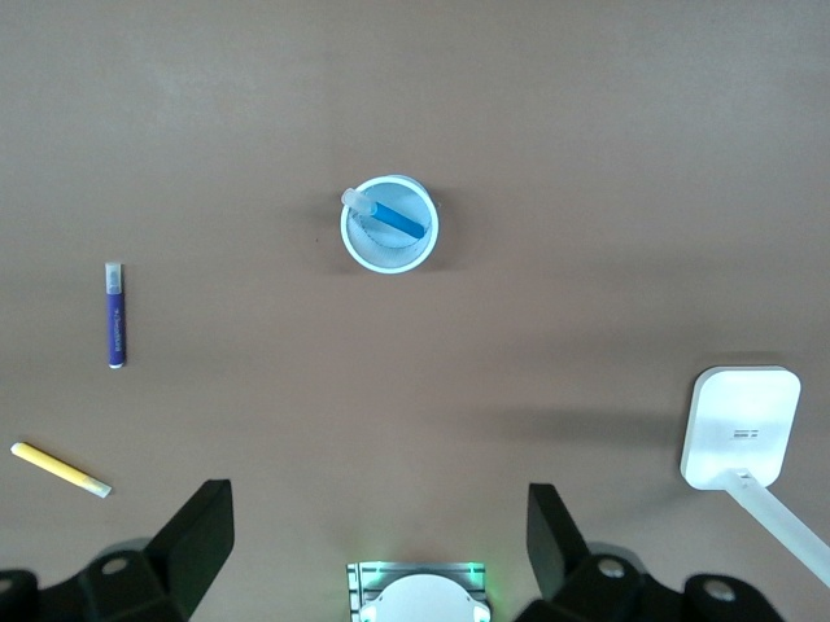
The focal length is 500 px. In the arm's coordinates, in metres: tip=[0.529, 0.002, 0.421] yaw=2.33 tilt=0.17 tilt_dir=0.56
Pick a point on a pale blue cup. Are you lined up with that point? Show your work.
Pale blue cup: pixel (389, 270)
Where the gripper would land: (416, 259)
Offset right in the image ≈ -0.024 m
Offset up in the image ≈ 0.006 m (as if seen from straight overhead; perspective puts the point's pixel below the landing spot)
Image right, in the arm's axes = (cos(yaw), sin(yaw)) = (cos(2.33), sin(2.33)) = (-0.688, 0.725)
Image up, in the arm's axes = (-sin(yaw), cos(yaw)) = (-0.725, -0.688)
Move = offset right × image right + offset up × image up = -0.024 × (-0.688, 0.725) + 0.006 × (-0.725, -0.688) = (0.012, -0.022) m
Target = tip + move = (0.529, 0.002) + (0.012, -0.022) = (0.541, -0.020) m
Length of the move = √(0.012² + (-0.022)²) = 0.025 m
Lined up (within 0.02 m)? 0.025 ≥ 0.02, so no
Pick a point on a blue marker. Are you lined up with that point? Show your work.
Blue marker: pixel (396, 218)
Where the gripper would land: (416, 259)
Offset right in the image ≈ -0.019 m
Offset up in the image ≈ 0.053 m
Image right, in the arm's axes = (cos(yaw), sin(yaw)) = (cos(2.33), sin(2.33)) = (-0.688, 0.725)
Image up, in the arm's axes = (-sin(yaw), cos(yaw)) = (-0.725, -0.688)
Move = offset right × image right + offset up × image up = -0.019 × (-0.688, 0.725) + 0.053 × (-0.725, -0.688) = (-0.025, -0.050) m
Target = tip + move = (0.529, 0.002) + (-0.025, -0.050) = (0.504, -0.048) m
Length of the move = √((-0.025)² + (-0.050)²) = 0.056 m
Lined up (within 0.02 m)? 0.056 ≥ 0.02, so no
